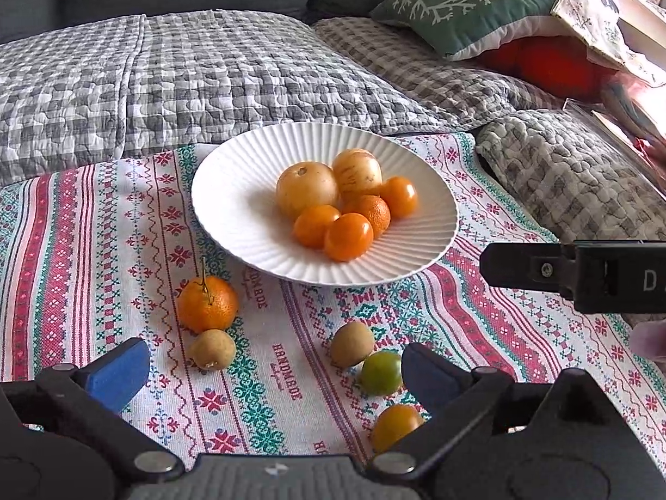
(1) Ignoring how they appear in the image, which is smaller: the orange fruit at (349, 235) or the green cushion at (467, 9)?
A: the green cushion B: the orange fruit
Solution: B
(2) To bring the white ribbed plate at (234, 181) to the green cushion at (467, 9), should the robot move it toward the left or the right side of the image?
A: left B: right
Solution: B
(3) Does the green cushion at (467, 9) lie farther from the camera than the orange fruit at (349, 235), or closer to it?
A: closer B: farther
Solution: B
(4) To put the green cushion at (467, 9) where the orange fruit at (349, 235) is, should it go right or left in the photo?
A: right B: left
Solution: B
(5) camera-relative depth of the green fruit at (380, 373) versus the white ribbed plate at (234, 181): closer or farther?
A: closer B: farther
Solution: A
